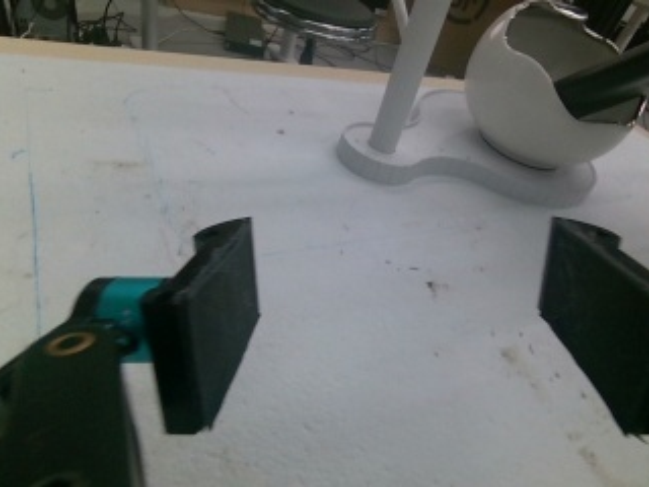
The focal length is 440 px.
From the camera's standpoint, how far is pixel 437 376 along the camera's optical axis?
18.8 centimetres

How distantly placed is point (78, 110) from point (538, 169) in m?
0.327

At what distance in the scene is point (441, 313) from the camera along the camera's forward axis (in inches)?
8.54

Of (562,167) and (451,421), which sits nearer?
(451,421)

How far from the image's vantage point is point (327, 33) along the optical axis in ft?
3.316

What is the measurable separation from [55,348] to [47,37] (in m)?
1.639

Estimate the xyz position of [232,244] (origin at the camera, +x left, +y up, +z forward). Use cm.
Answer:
(1.9, 0.0, 9.4)

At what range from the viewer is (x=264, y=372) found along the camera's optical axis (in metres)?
0.172

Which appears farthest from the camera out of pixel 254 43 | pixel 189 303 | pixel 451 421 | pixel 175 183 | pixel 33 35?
pixel 254 43

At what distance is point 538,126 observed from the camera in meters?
0.302

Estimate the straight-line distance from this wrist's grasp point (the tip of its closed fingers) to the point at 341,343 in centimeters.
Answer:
8.7

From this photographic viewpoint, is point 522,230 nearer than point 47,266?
No

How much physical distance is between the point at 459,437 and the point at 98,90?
0.294 m

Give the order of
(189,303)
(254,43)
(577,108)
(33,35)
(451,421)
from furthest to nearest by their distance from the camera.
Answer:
(254,43) → (33,35) → (577,108) → (451,421) → (189,303)

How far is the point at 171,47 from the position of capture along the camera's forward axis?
1903mm

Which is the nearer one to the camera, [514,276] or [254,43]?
[514,276]

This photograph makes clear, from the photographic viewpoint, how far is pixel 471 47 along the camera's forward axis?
2463 mm

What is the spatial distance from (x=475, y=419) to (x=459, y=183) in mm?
188

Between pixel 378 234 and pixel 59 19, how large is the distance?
1.511 m

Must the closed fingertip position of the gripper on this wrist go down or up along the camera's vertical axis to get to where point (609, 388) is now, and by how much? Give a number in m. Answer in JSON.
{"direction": "down", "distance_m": 0.020}

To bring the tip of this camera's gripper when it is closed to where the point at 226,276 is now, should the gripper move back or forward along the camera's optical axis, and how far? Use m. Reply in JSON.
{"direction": "back", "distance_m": 0.023}

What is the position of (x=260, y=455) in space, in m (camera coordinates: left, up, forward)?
(0.021, -0.071, 0.149)

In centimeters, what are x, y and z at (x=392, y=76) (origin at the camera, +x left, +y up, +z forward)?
(-4.3, 10.5, 27.4)

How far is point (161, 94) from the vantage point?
312 mm

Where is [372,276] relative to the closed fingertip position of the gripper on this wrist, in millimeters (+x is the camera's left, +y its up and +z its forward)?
(-6, -10, 113)

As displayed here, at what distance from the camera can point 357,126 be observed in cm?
31.6

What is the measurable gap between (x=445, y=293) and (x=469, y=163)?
13.4 centimetres
